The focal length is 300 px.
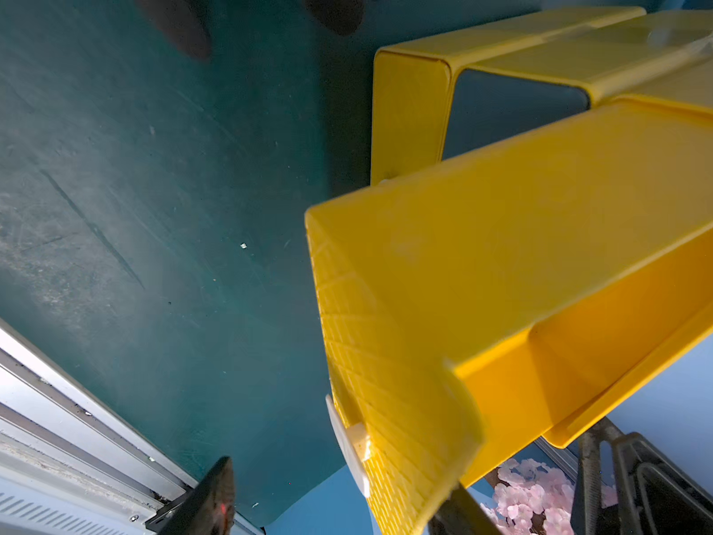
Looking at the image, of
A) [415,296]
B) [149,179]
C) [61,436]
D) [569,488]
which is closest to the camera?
[415,296]

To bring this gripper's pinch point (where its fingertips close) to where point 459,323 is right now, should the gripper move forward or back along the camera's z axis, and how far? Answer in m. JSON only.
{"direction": "back", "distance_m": 0.027}

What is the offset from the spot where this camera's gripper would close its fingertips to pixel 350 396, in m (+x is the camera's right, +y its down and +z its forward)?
(0.007, -0.012, 0.015)

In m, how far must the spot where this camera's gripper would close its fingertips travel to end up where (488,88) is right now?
0.173

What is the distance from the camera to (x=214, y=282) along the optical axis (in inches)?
9.52

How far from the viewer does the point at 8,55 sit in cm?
12.2

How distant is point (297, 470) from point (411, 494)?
62.3 cm

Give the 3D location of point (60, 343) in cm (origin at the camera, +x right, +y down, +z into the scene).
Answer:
(-21.3, 5.0, 19.2)

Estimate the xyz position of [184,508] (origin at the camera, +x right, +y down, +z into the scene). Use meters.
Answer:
(-0.041, 0.054, 0.064)

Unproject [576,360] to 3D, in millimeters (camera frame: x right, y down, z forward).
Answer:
(151, 60, 218)

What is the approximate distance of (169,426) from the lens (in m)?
0.302

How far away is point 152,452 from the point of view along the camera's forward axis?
12.05 inches

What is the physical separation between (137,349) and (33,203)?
127mm

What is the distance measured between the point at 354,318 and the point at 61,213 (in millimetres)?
191

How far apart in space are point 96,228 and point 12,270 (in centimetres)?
4.9

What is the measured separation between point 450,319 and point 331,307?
40 mm

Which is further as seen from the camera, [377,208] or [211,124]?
[211,124]

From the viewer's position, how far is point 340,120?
234mm

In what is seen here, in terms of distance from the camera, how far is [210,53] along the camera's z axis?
0.165 m

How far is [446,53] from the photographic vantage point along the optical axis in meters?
0.179

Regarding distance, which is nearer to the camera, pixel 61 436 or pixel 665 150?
pixel 665 150

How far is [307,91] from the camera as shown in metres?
0.208

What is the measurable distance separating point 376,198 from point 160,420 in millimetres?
338

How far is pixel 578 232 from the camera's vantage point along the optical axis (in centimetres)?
8.2

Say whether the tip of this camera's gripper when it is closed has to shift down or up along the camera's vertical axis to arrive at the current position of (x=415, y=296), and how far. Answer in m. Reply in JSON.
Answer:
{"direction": "up", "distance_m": 0.050}

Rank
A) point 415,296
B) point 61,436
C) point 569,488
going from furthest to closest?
point 569,488 → point 61,436 → point 415,296

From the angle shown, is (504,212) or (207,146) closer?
(504,212)
